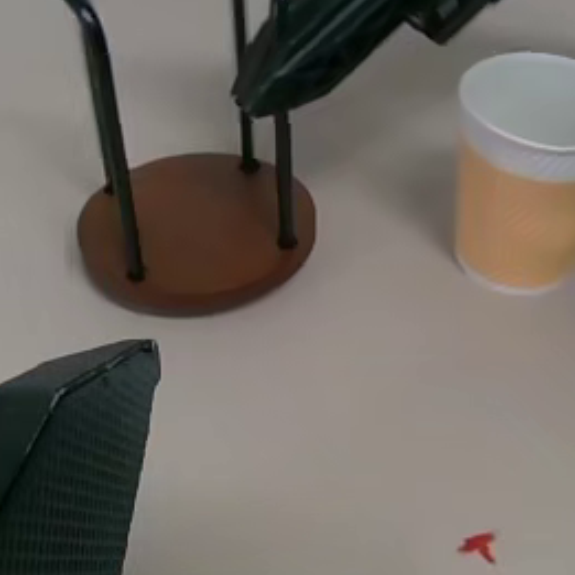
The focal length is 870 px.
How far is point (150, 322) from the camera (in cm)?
35.9
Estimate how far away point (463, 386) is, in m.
0.34
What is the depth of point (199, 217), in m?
0.40
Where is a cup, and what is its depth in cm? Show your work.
Pixel: (514, 212)
Edges: (542, 292), (551, 57)
Span in pixels = sqrt((551 - 542)^2 + (292 - 57)^2) = 235 px
Actual span: about 10.0 cm
Distance from the camera = focal length * actual span / span in pixels = 870 * 10.0 / 235 = 37.0 cm
